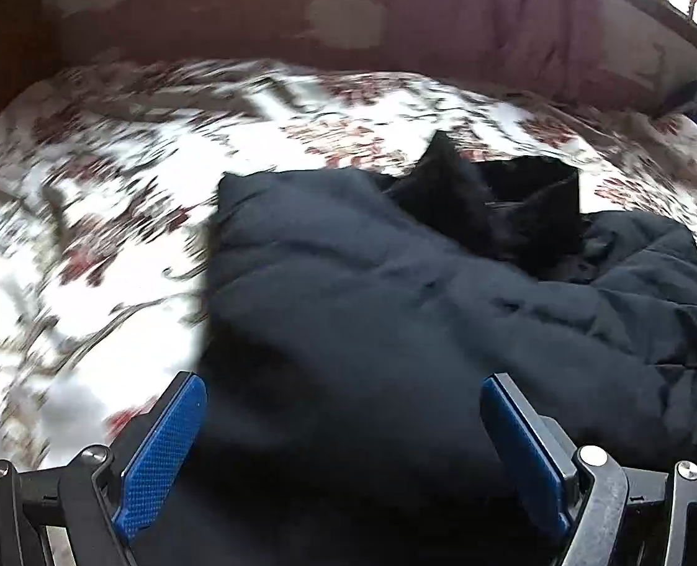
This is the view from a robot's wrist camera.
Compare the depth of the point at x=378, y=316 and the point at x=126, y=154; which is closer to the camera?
the point at x=378, y=316
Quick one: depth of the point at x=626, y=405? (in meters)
approximately 0.157 metres
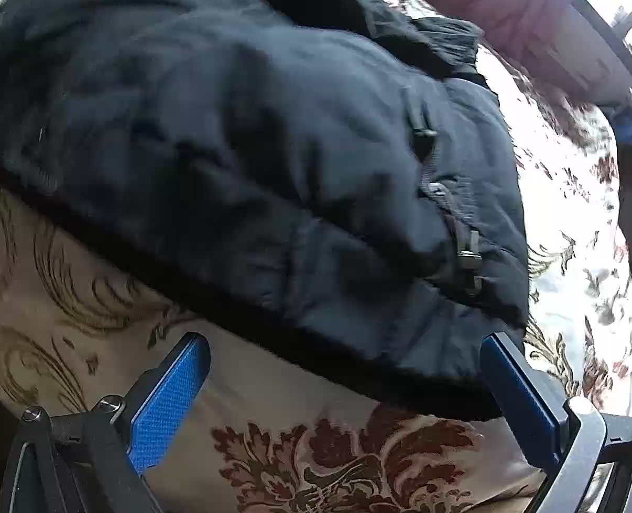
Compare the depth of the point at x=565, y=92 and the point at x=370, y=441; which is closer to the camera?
the point at x=370, y=441
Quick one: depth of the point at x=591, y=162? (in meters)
approximately 0.750 metres
